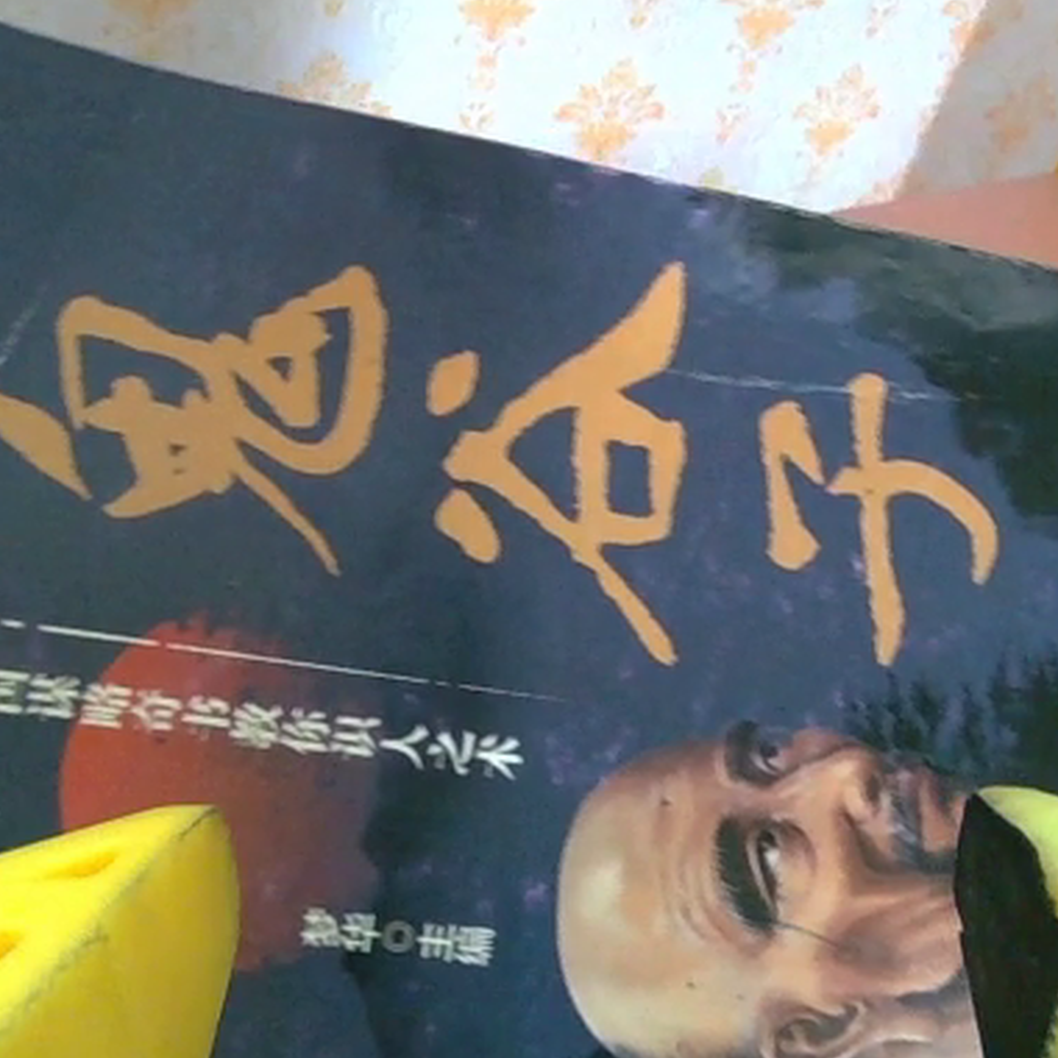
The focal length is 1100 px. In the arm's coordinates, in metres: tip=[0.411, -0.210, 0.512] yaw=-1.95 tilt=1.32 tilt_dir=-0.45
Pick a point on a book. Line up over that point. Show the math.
Book: at (588, 552)
Going straight down, the gripper lands at: (497, 1045)
Offset right in the picture: about 0.001 m
Offset up in the picture: about 0.046 m
Picture right, in the arm's axes = (cos(yaw), sin(yaw)) = (cos(-1.95), sin(-1.95)) = (-0.370, -0.929)
Picture up, in the arm's axes = (-sin(yaw), cos(yaw)) = (0.929, -0.370)
Move = offset right * picture right + offset up * picture up = 0.001 * (-0.370, -0.929) + 0.046 * (0.929, -0.370) = (0.042, -0.018) m
Goal = tip + move = (0.411, -0.210) + (0.042, -0.018) = (0.453, -0.228) m
Length of the move = sqrt(0.042^2 + (-0.018)^2) = 0.046 m
Lined up before moving (within 0.02 m)? 0.046 >= 0.02, so no
